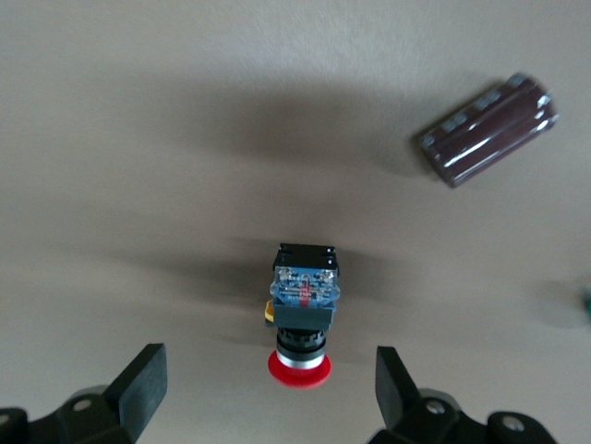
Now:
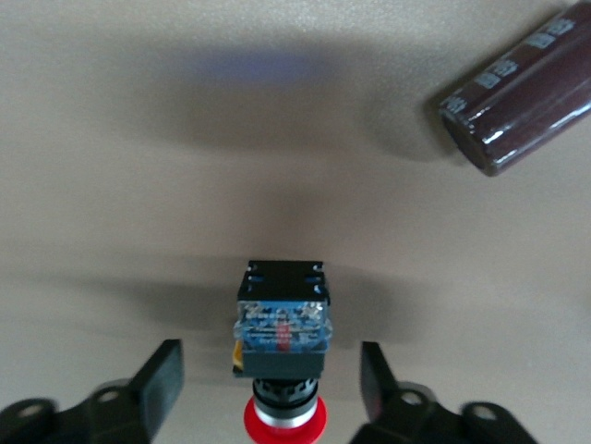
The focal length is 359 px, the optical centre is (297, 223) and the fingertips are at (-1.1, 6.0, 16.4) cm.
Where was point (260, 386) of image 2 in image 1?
[284, 335]
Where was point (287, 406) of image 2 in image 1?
[303, 351]
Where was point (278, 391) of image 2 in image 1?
[297, 339]
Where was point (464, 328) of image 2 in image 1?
[439, 304]
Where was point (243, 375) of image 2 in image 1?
[273, 324]
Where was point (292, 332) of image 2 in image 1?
[311, 292]
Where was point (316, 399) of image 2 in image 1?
[324, 351]
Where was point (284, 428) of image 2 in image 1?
[299, 369]
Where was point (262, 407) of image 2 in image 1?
[284, 352]
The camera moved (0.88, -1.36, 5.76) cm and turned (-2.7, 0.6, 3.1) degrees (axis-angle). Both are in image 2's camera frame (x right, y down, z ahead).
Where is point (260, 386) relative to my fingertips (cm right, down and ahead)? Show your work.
Same point in image 1: (284, 335)
Lens distortion: small
Without the rotation = (284, 335) rotated by (2.7, -0.6, -3.1) degrees = (286, 317)
Disparity in y = 317 - 386 = -69 px
Pixels from centre = 317 - 223 = 94 px
Depth = (focal length * move down - pixels from centre * move ahead) / disparity = (359 * (-1.36) - 94 * 5.76) / (-69) = (-488.24 - 541.44) / (-69) = -1029.68 / (-69) = 14.9 cm
Right of the camera = (x - centre x) * depth / focal length = (260 - 297) * 14.9 / 359 = -1.5 cm
Down from the camera = (y - centre y) * depth / focal length = (386 - 223) * 14.9 / 359 = 6.8 cm
Offset = (right, down, depth) - fingertips = (-1.5, 6.8, 14.9) - (-1.1, 6.0, 16.4) = (-0.4, 0.8, -1.5) cm
Between the fingers? yes
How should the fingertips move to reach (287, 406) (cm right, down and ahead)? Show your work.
Same point in image 1: (303, 351)
Lens distortion: small
Without the rotation = (303, 351) rotated by (2.7, -0.6, -3.1) degrees = (306, 332)
Disparity in y = 332 - 406 = -74 px
Pixels from centre = 332 - 223 = 109 px
Depth = (focal length * move down - pixels from centre * move ahead) / disparity = (359 * (-1.36) - 109 * 5.76) / (-74) = (-488.24 - 627.84) / (-74) = -1116.08 / (-74) = 15.1 cm
Right of the camera = (x - centre x) * depth / focal length = (287 - 297) * 15.1 / 359 = -0.4 cm
Down from the camera = (y - centre y) * depth / focal length = (406 - 223) * 15.1 / 359 = 7.7 cm
Offset = (right, down, depth) - fingertips = (-0.4, 7.7, 15.1) - (-1.1, 6.0, 16.4) = (0.7, 1.7, -1.3) cm
Between the fingers? maybe
